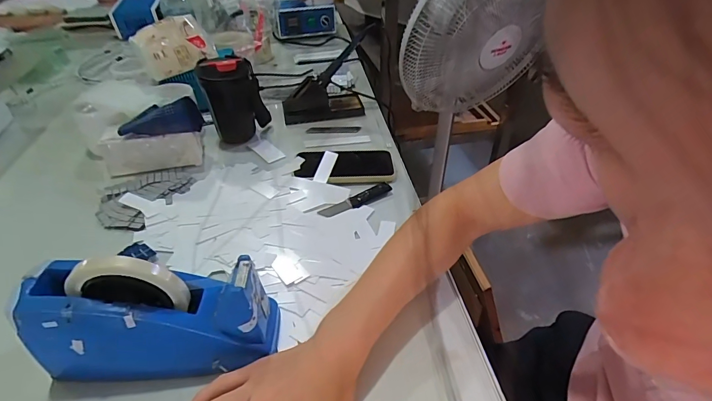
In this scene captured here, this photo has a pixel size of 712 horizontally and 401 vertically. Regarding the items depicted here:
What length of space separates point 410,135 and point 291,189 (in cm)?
100.2

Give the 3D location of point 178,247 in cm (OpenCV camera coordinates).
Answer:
(-23.3, 6.1, 51.0)

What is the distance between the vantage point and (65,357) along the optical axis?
35.1cm

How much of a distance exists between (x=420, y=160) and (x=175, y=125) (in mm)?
1036

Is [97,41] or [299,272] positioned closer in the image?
[299,272]

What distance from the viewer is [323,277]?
463 mm

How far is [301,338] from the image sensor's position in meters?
0.41

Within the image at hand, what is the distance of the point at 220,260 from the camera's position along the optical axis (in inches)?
19.26

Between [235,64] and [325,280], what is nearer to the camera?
[325,280]

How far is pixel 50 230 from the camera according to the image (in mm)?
554

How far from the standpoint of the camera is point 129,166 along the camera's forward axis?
631mm

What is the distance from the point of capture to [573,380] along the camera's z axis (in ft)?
1.39

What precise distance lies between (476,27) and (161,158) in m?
0.66

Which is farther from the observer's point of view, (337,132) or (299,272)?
(337,132)

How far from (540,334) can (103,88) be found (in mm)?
783

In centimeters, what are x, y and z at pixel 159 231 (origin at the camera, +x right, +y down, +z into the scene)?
(-26.8, 4.2, 53.2)

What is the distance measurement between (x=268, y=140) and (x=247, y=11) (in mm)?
452

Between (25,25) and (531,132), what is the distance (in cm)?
177.5

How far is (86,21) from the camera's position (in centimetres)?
118.8

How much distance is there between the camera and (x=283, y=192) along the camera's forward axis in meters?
0.59

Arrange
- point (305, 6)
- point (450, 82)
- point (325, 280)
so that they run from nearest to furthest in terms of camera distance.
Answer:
point (325, 280) → point (450, 82) → point (305, 6)

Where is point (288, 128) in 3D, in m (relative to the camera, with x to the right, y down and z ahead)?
(-0.132, -0.141, 0.762)

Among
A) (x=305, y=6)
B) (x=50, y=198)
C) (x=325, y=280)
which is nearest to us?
(x=325, y=280)
